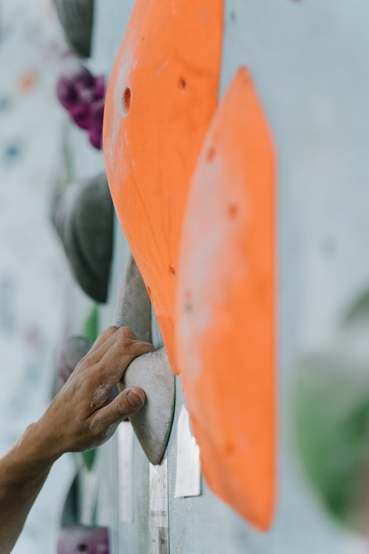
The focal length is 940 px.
Query: Which is closer to where the photo was taken from, the spot at (288, 365) or the purple climbing hold at (83, 98)?
Result: spot at (288, 365)
Query: I want to know how far the printed label on wall at (125, 471) is from the camera. Answer in cm.
Result: 130.4
Query: distance camera the spot at (183, 59)
Answer in cm.
Result: 83.2
Query: distance from camera to the spot at (327, 284)? Answer in cm.
Result: 67.1
Query: Find the real distance, not the image one, between the purple climbing hold at (83, 98) and the spot at (179, 6). Answer in cm.
Result: 78.4
